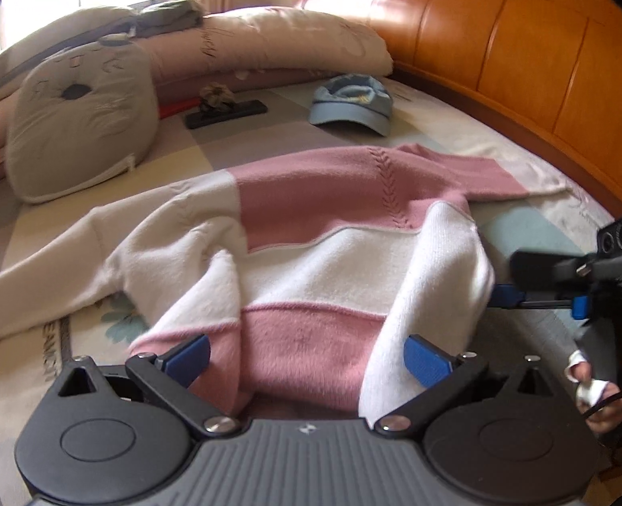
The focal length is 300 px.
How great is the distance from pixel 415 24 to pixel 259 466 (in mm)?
1134

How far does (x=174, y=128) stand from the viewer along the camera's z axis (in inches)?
19.88

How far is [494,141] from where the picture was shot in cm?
57.6

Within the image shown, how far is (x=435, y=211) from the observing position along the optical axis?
0.30 metres

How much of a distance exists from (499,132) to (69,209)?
3.185 feet

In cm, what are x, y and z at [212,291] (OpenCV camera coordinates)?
(-6.7, 2.6, 19.3)

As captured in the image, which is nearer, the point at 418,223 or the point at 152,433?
the point at 152,433

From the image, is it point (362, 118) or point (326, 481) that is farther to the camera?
point (362, 118)

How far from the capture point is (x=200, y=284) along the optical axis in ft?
0.65

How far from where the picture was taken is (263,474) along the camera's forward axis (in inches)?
1.77

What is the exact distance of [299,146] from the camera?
1.474 ft

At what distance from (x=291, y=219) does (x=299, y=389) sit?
18.1 centimetres

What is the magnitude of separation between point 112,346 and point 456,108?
3.095ft

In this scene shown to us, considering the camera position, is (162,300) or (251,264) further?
(251,264)

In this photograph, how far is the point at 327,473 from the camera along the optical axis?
0.150ft

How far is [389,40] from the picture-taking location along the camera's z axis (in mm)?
857

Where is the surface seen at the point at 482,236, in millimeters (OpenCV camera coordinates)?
(215, -22, 329)

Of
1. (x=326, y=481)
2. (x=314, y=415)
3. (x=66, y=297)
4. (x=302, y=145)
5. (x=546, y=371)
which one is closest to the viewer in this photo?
(x=326, y=481)

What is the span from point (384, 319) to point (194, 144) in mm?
411

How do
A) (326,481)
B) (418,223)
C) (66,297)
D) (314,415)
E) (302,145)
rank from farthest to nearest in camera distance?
(302,145) > (418,223) > (66,297) > (314,415) > (326,481)

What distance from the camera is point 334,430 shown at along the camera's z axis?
0.192 ft

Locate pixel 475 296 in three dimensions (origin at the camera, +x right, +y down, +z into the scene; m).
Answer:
(0.122, 0.031, 0.194)

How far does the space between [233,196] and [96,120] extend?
12.20 inches
